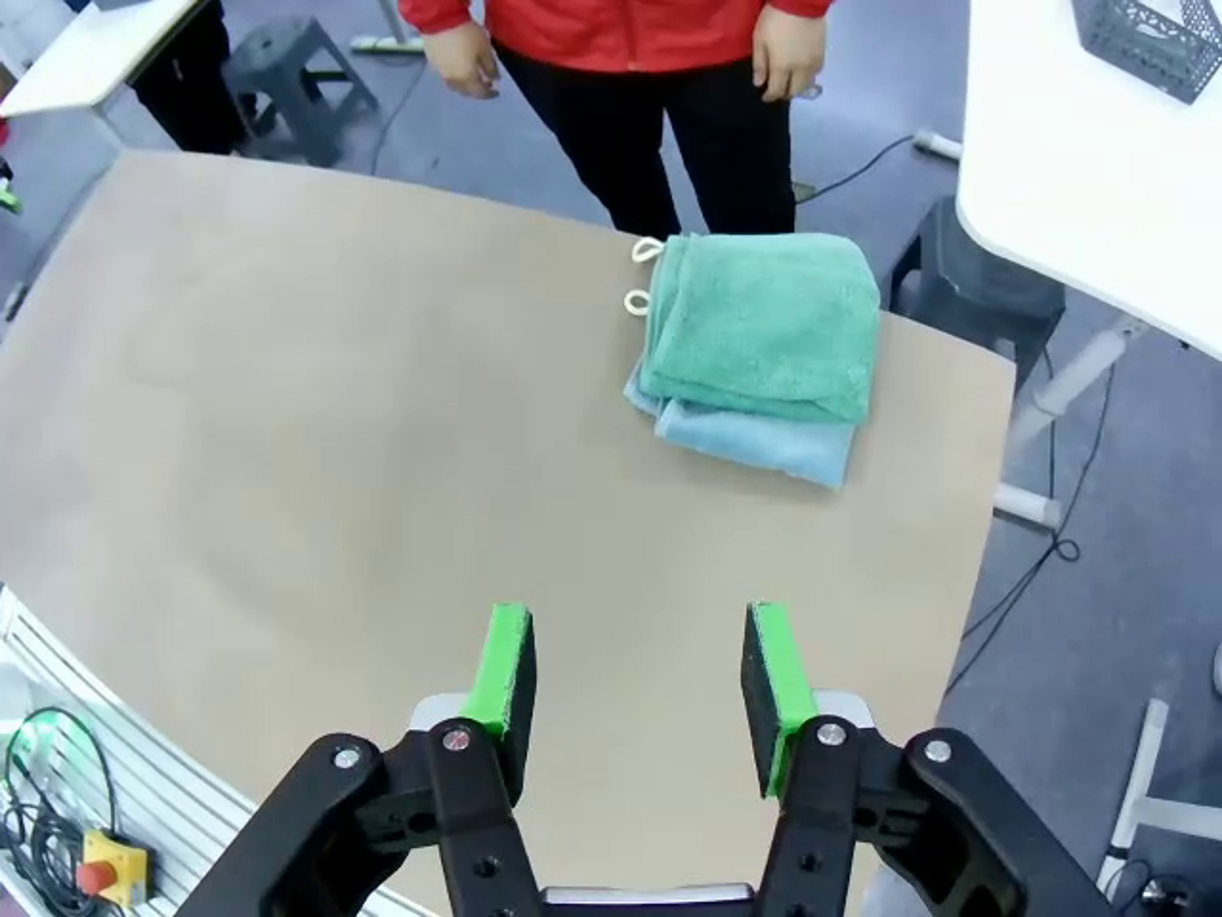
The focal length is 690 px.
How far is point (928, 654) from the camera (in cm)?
48.0
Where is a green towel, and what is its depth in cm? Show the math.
Position in the image: (760, 319)
Edges: (650, 306), (876, 336)
Size in pixels = sqrt((876 - 650)^2 + (336 - 306)^2) = 228 px
Actual size ≈ 18.3 cm
Depth = focal length * actual size / size in pixels = 690 * 18.3 / 228 = 55.4 cm
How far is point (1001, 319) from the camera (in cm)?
108.7
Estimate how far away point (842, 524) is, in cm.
51.8
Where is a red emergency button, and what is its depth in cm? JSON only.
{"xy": [96, 877], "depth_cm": 50.4}
